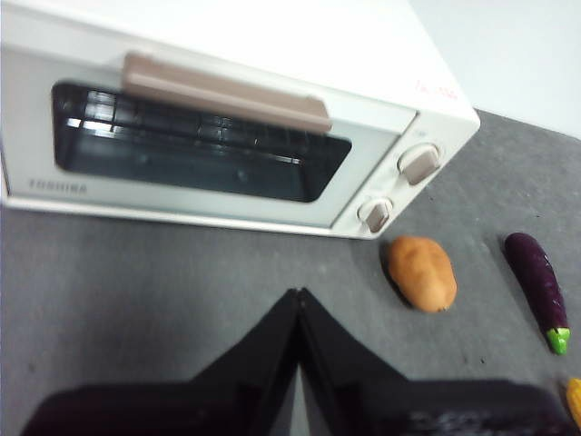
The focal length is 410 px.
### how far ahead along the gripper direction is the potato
~29.8 centimeters

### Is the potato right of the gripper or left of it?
right

